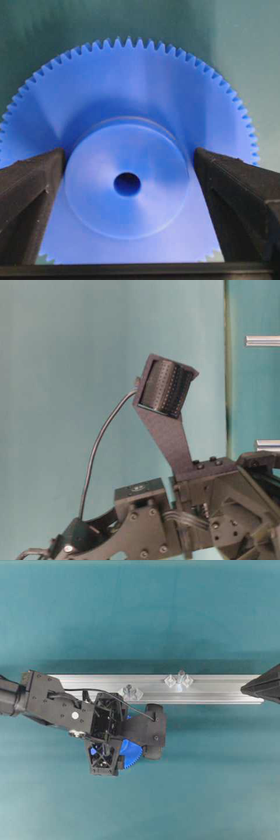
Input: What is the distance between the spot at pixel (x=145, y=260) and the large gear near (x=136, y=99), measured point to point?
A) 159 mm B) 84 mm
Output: B)
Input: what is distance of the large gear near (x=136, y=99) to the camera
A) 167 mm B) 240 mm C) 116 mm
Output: A)
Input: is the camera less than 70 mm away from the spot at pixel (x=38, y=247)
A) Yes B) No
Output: B)
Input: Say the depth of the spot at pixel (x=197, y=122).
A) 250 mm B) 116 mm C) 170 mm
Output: C)
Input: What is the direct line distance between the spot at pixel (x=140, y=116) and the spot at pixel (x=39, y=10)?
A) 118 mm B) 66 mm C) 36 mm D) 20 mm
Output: B)
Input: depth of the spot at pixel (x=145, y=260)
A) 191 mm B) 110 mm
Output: A)
